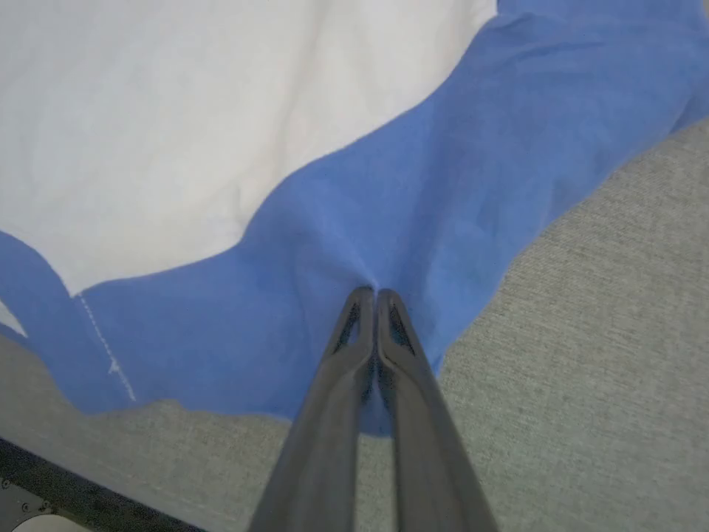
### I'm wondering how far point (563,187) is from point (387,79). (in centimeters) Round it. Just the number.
7

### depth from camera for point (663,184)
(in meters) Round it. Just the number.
0.12

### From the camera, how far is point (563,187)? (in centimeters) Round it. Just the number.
11

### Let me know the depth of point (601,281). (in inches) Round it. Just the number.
4

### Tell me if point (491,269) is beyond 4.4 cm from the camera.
yes

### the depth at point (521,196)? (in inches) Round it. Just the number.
4

